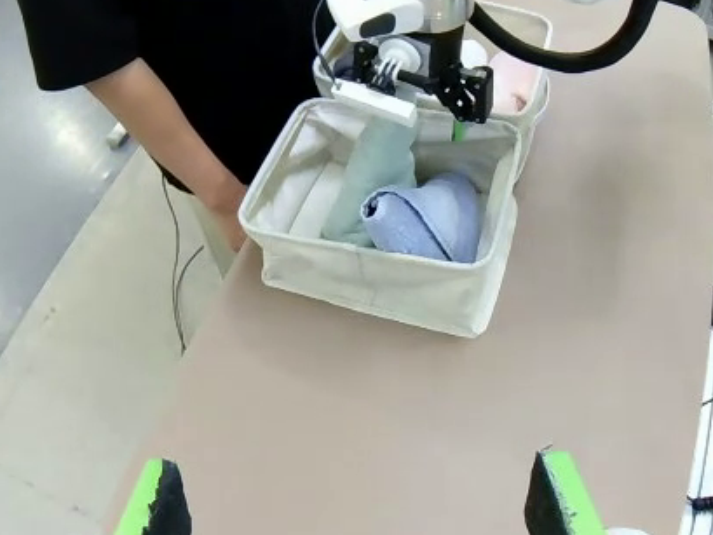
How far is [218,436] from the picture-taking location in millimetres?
665

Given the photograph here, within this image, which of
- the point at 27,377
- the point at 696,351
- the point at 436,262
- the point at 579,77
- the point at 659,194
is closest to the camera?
the point at 436,262

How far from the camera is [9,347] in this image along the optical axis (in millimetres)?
1767

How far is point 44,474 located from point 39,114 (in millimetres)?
1562

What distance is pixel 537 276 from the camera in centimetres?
74.4

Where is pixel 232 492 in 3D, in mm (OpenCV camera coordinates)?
(-130, 236, 629)

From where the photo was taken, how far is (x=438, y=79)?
0.569m

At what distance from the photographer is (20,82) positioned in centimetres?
254.1

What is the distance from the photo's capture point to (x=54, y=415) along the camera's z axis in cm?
163.2

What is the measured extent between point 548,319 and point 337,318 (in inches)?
9.71

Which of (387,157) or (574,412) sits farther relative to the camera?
(387,157)

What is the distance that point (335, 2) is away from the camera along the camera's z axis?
51.6 centimetres

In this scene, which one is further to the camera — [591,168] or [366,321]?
[591,168]

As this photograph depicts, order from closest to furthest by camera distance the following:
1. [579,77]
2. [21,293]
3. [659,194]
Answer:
[659,194] → [579,77] → [21,293]

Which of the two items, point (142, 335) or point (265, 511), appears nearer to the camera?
point (265, 511)

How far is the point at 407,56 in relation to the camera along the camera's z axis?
52.4cm

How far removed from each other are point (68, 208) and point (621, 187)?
73.35 inches

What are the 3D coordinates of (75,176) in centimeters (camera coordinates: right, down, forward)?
(-102.3, -34.1, 214.4)

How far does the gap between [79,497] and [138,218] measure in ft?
3.019

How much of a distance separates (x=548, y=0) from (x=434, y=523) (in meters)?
0.917

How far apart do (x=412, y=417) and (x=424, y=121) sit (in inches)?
13.63

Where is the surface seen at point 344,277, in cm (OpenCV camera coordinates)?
(-1.3, 1.1, 69.3)

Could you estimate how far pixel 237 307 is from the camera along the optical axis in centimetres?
75.2
